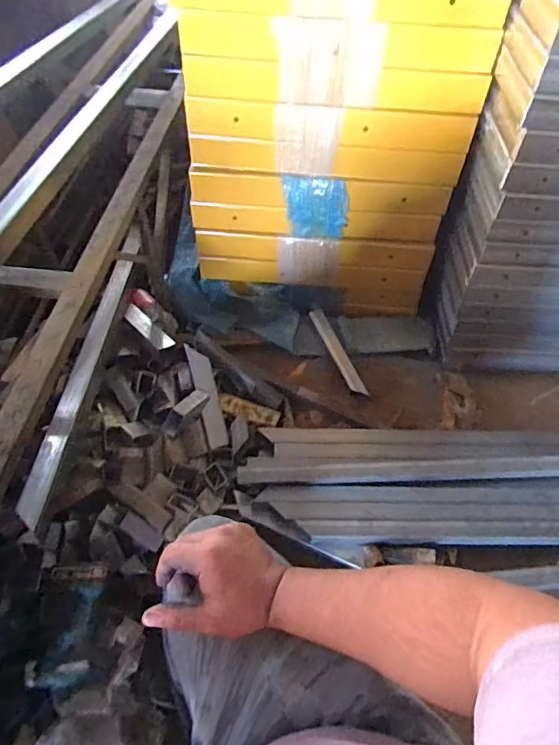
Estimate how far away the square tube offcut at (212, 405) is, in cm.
125.0
